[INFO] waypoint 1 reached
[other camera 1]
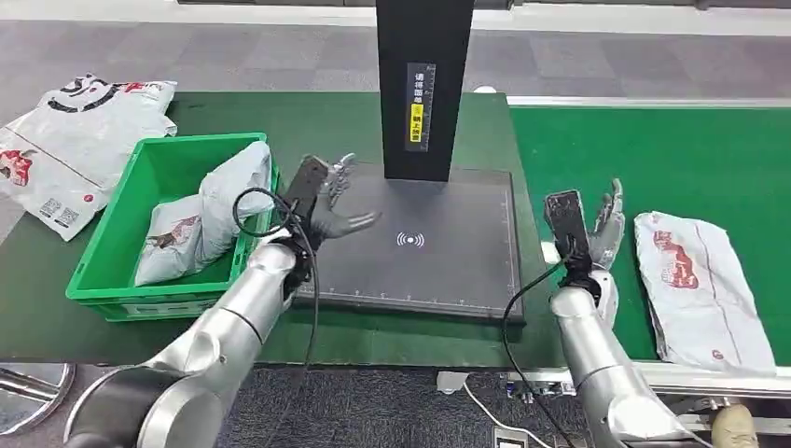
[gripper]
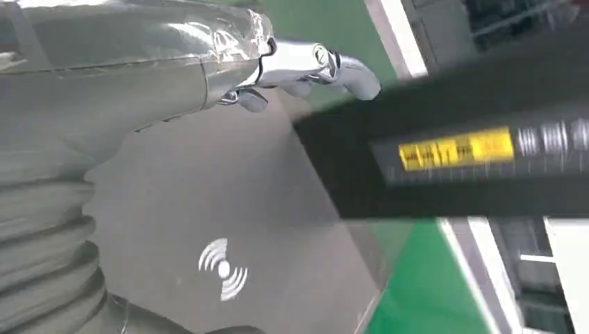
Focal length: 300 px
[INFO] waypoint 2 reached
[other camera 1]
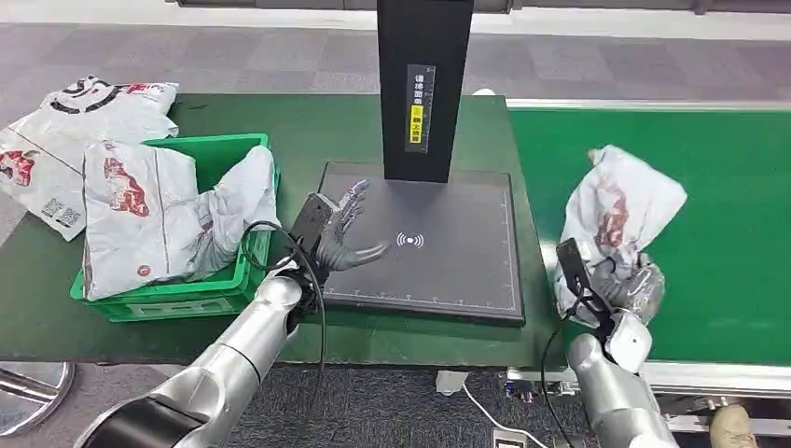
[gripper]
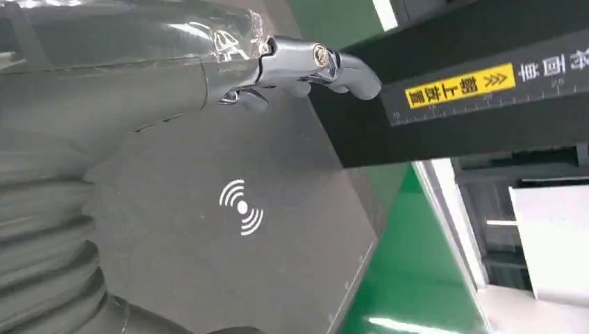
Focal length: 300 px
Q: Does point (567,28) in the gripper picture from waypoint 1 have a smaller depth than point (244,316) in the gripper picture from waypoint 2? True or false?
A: True
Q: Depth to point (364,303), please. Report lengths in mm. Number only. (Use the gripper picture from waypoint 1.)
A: 451
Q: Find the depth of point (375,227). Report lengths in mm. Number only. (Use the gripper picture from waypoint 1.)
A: 494
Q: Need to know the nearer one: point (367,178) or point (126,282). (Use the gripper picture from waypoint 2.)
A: point (126,282)
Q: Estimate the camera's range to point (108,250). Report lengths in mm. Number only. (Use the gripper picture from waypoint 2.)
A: 200
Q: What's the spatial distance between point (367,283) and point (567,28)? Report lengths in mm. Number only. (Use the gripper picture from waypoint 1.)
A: 384
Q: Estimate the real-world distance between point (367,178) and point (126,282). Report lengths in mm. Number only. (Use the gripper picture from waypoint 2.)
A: 367
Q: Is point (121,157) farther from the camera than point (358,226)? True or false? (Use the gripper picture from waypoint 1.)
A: False
